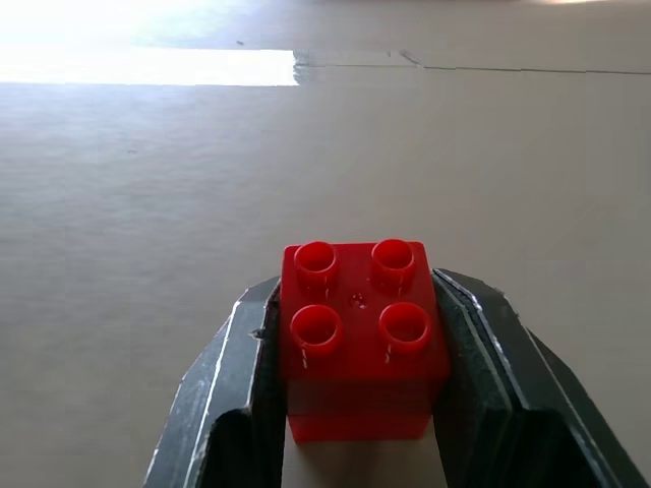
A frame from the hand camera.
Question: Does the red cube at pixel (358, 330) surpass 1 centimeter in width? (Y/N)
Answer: Y

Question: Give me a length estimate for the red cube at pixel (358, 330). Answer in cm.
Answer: The estimate for the length of the red cube at pixel (358, 330) is 4 centimeters.

